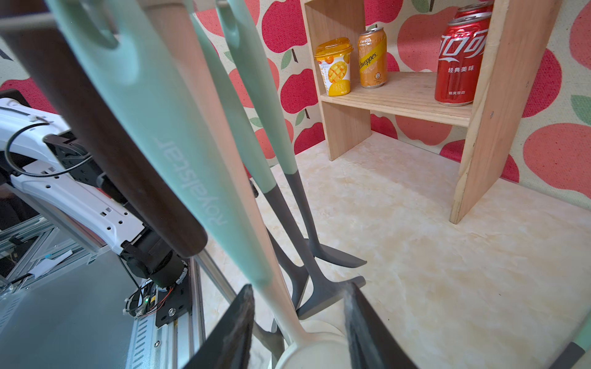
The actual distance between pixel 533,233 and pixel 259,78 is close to 0.538 m.
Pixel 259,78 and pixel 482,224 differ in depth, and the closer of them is pixel 259,78.
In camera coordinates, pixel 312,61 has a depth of 0.549 m.
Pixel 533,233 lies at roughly 0.372 m from the camera.
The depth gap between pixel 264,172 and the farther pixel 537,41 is 0.189 m.
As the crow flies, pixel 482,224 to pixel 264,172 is 0.484 m.
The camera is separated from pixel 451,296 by 0.332 m.
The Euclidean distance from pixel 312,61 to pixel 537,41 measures 0.415 m.
